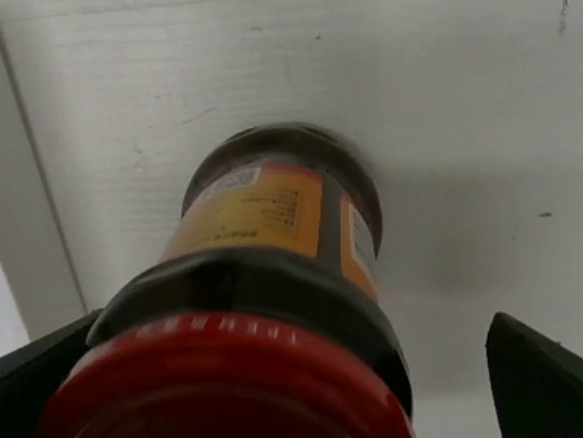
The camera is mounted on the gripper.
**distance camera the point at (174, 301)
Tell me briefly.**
That's 103 millimeters.

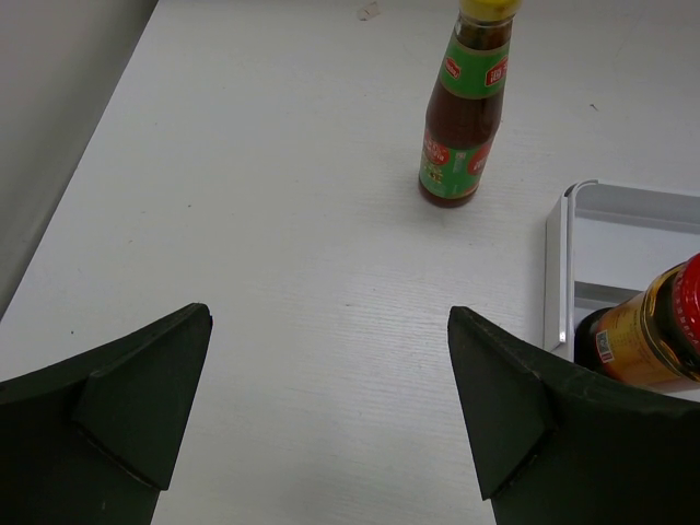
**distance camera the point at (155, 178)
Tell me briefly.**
That's 424 millimeters.

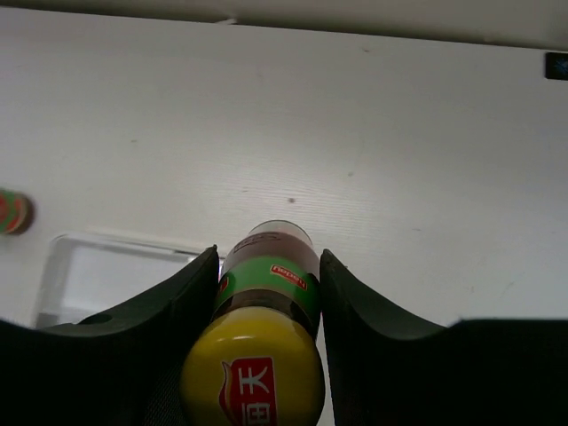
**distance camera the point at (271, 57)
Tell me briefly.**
That's 431 millimeters.

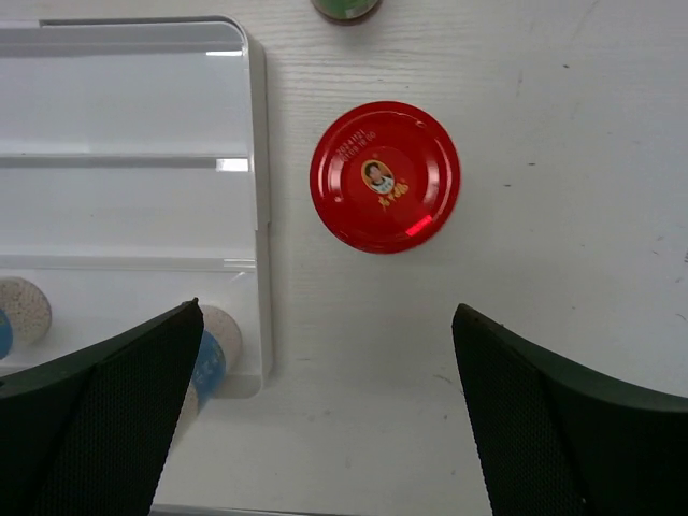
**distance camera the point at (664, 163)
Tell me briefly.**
That's 295 millimeters.

